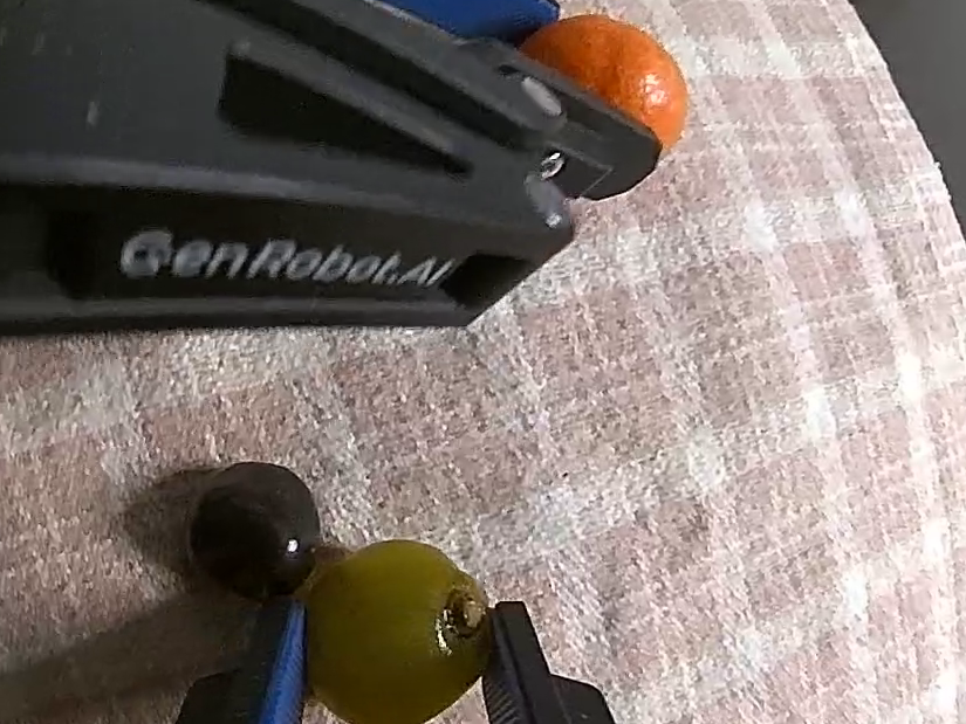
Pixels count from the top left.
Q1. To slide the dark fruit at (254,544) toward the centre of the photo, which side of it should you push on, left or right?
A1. left

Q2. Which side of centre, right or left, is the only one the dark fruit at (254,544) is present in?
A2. left

